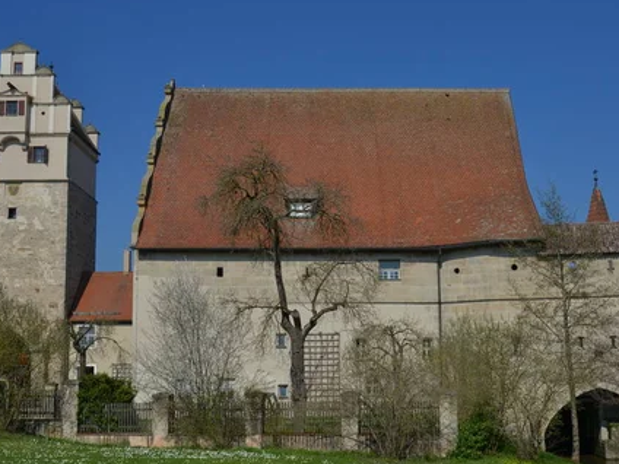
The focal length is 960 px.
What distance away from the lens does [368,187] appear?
35.5 m

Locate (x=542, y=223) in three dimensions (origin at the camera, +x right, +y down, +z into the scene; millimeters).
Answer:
(7751, -267, 31776)

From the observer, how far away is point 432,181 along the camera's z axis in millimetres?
35491

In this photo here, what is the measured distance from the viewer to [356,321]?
33.5 m

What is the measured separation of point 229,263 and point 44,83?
12041mm

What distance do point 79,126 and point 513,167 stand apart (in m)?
18.5

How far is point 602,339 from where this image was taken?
103 ft

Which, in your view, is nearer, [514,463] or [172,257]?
[514,463]

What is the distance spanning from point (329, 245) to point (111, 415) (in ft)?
32.4

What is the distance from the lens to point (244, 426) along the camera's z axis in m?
25.8

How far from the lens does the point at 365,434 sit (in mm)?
25124

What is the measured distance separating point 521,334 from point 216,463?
1263 centimetres

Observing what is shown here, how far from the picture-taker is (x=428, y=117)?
124ft

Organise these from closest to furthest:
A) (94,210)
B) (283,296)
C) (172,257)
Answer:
(283,296) < (172,257) < (94,210)

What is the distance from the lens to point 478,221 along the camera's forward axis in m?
33.4

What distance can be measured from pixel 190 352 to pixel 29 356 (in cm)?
526

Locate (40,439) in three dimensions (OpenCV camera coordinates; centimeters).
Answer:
(-720, 557, 2626)

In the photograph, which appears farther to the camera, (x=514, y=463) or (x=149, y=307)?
(x=149, y=307)

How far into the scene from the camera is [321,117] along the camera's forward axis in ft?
124

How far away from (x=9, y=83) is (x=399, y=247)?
57.4 ft

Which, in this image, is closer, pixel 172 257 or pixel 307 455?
pixel 307 455

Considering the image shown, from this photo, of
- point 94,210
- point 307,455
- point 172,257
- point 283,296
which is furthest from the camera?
point 94,210

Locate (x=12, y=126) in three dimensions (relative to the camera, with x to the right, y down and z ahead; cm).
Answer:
(-1179, -421, 3892)
